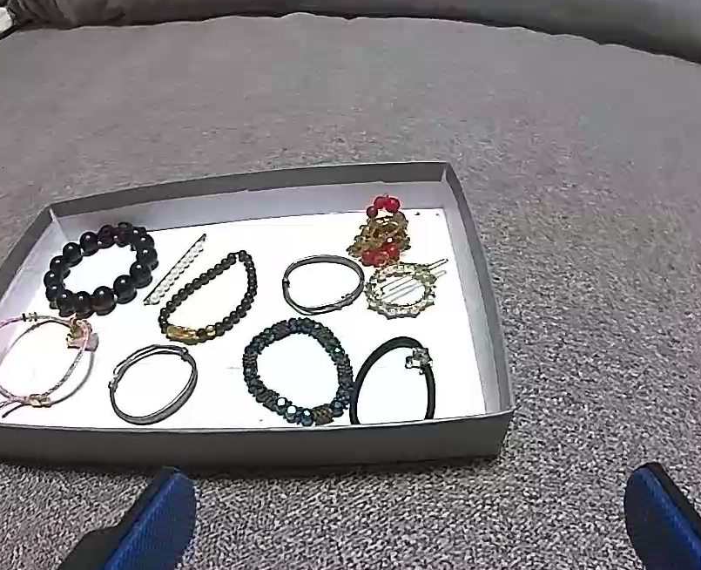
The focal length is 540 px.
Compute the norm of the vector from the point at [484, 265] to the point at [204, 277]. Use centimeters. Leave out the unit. 16.4
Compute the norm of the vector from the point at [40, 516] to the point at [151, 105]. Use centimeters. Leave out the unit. 43.7
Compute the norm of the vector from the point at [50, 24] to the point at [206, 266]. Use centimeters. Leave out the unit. 88.7
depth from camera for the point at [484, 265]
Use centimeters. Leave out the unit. 26.1
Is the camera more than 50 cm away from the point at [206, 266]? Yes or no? No.
